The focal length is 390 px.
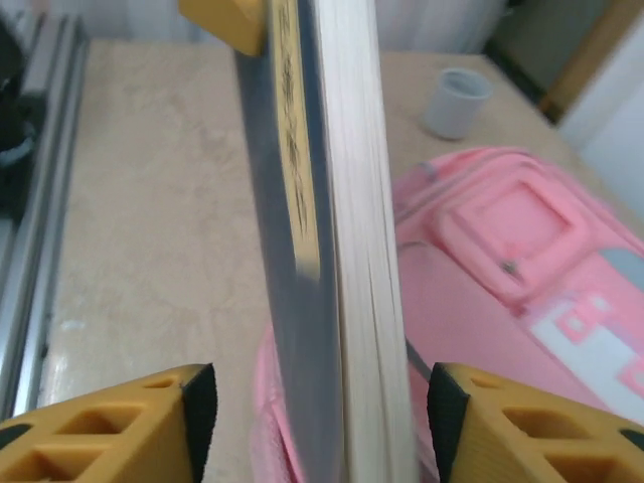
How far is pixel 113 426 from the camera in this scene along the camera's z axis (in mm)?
73

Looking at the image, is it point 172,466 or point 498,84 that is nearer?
point 172,466

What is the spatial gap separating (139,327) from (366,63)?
316 mm

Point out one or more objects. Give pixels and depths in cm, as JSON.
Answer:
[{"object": "grey cup", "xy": [458, 101], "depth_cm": 52.0}]

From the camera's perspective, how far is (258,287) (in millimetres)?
370

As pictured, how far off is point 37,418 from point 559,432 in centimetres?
9.0

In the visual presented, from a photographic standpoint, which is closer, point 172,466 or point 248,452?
point 172,466

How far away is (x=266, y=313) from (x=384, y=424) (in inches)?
11.21

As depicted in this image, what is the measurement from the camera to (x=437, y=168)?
440 millimetres

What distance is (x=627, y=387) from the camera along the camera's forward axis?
30.5 centimetres

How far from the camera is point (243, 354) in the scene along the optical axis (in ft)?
1.076

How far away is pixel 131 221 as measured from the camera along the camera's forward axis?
393 mm

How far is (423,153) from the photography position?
539 millimetres

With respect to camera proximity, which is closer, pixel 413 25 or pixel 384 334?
pixel 384 334

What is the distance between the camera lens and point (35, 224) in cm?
36.9

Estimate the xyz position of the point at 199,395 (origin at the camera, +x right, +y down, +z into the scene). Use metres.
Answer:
(-0.027, 0.034, 0.085)

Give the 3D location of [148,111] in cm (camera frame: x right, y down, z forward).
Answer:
(-22.6, -16.6, 50.3)
